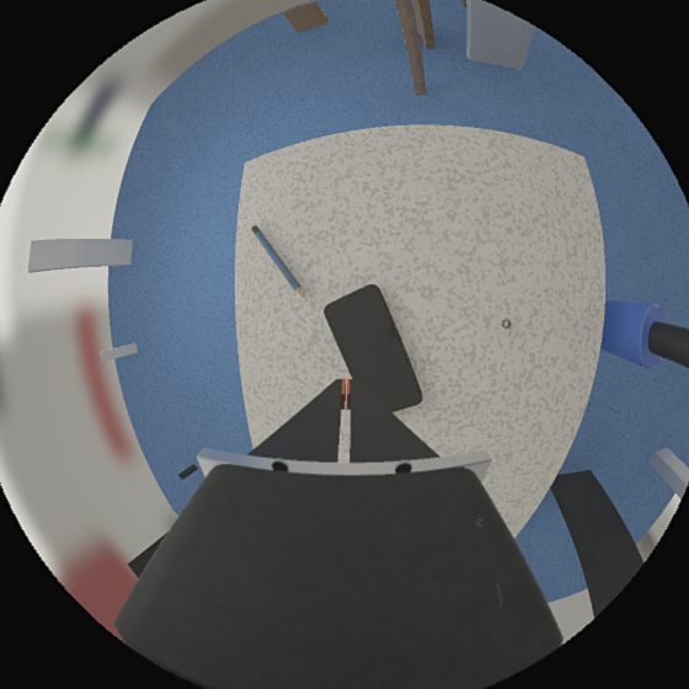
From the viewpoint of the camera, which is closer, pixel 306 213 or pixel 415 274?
pixel 415 274

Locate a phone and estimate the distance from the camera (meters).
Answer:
(373, 347), 0.246 meters

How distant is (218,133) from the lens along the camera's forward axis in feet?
3.746

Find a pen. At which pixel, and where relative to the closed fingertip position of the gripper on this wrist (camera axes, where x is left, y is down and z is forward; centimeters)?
(278, 261), offset (8.2, -12.7, 12.0)

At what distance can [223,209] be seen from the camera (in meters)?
1.237

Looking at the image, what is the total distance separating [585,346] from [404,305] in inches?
9.32

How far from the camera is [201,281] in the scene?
1.404 metres

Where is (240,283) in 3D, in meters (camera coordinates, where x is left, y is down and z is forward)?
(0.148, -0.087, 0.298)

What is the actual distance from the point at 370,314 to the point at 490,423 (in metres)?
0.192

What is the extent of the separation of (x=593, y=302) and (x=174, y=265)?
2283 millimetres

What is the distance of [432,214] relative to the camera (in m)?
0.205

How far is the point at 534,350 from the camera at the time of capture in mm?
194

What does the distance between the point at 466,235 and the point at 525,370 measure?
0.161 m

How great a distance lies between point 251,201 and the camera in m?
0.269

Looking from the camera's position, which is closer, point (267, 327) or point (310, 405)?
point (310, 405)

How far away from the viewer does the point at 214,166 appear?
1204 mm

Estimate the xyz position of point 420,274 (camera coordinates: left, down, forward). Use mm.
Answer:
(-78, -72, 223)

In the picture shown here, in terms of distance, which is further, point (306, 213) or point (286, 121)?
point (286, 121)

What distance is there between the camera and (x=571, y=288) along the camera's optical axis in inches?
6.45
